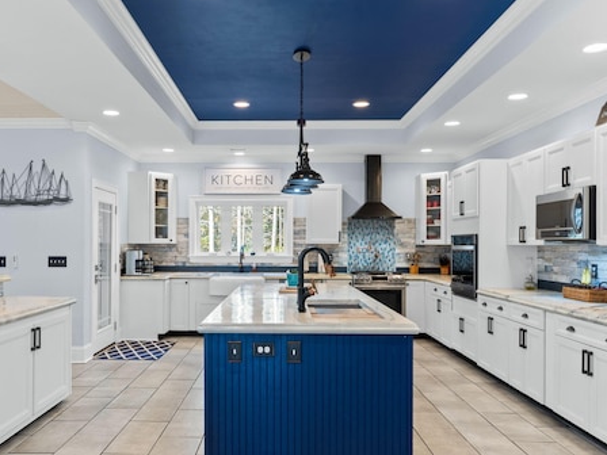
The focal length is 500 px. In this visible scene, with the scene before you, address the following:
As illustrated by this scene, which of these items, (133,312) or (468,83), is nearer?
(468,83)

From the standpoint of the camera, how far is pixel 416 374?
5.13 meters

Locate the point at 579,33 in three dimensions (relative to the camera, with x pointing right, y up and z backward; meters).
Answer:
(1.65, 1.17, -3.23)

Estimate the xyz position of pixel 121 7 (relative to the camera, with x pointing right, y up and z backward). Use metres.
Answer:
(-1.19, 1.43, -3.22)

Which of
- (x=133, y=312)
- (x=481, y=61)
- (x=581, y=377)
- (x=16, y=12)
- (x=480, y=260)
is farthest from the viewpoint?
(x=133, y=312)

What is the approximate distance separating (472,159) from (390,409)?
4.94 m

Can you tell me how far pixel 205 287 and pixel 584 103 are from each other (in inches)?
189

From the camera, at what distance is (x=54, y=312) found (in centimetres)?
367

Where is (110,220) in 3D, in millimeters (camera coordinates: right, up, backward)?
(-2459, 95, -6190)

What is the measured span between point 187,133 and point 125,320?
8.54 feet

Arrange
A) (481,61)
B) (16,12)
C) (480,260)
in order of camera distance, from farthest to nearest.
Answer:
1. (480,260)
2. (481,61)
3. (16,12)

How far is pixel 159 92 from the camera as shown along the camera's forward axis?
4.61 meters

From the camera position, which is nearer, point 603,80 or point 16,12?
point 16,12

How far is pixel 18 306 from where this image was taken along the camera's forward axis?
3.36m

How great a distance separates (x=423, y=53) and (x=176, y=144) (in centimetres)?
342

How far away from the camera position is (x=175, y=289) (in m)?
6.85

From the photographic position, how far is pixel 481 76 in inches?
164

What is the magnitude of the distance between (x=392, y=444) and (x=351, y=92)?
11.3ft

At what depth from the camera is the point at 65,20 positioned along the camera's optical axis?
9.25ft

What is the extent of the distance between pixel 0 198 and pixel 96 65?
8.90ft

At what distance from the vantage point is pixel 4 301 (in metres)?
3.62

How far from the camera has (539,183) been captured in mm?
4733

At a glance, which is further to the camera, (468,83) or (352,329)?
(468,83)
